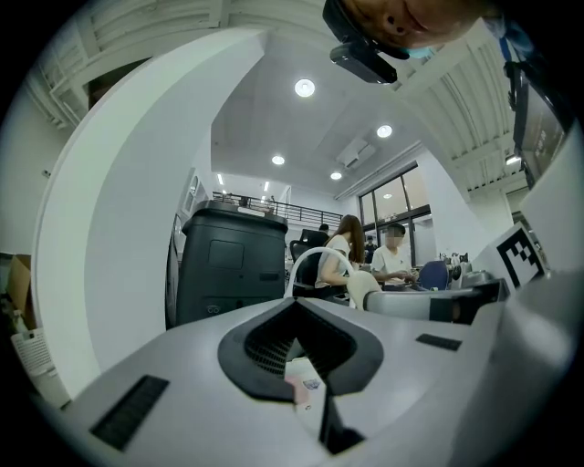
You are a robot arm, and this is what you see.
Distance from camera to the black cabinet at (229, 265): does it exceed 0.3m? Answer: yes
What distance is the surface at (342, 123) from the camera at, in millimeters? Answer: approximately 3311mm
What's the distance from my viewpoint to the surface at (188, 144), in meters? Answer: approximately 0.278m
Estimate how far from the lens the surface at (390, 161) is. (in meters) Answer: approximately 3.674m
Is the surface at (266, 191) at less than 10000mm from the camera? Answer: yes
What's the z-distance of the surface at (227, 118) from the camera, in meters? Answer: approximately 3.280m
